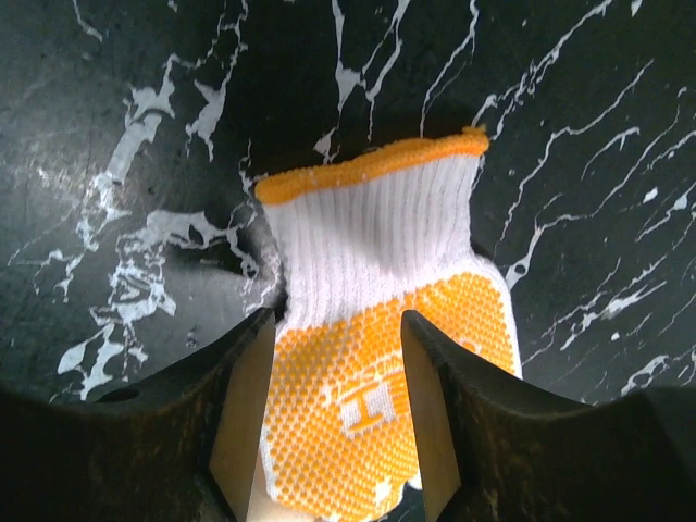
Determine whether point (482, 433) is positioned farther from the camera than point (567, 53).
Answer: Nope
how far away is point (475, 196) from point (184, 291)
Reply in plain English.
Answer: The distance separating point (184, 291) and point (475, 196) is roughly 11.6 cm.
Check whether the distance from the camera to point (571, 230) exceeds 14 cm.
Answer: Yep
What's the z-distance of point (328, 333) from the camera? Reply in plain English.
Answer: In this image, the depth of point (328, 333) is roughly 16.3 cm.
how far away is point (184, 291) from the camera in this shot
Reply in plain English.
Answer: From the viewpoint of this photo, point (184, 291) is 15.6 cm away.
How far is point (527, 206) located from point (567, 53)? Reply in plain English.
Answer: The Euclidean distance from point (527, 206) to point (567, 53) measures 5.7 cm.
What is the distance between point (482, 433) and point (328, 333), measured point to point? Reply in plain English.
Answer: The Euclidean distance from point (482, 433) to point (328, 333) measures 10.3 cm.
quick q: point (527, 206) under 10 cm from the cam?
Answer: Nope
